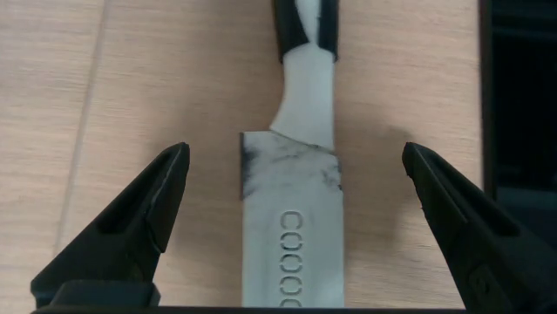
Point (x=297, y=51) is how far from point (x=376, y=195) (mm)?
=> 83 mm
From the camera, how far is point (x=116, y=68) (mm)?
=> 152 mm
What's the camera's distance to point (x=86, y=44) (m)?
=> 0.153 m
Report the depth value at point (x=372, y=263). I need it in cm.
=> 14.3 cm
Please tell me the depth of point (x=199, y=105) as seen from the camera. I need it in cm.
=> 15.0 cm
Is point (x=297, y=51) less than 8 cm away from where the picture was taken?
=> nope
